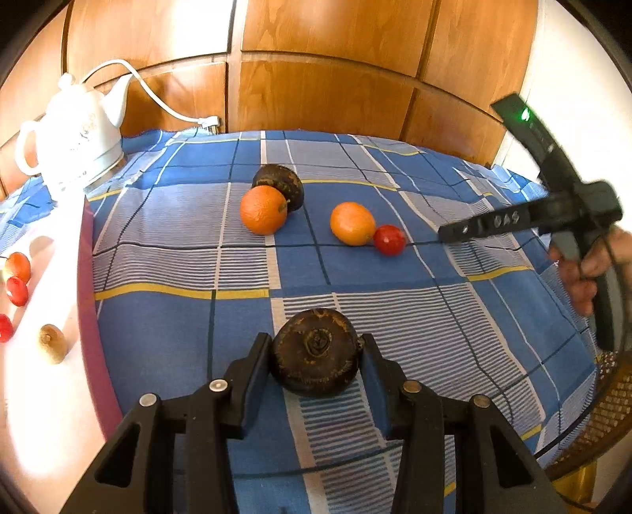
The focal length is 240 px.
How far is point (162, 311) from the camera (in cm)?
12.7
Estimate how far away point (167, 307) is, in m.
0.131
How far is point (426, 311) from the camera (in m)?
0.165
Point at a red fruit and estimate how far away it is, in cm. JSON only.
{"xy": [389, 240], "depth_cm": 18.8}
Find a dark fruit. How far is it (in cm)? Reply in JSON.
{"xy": [316, 348], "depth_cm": 10.3}
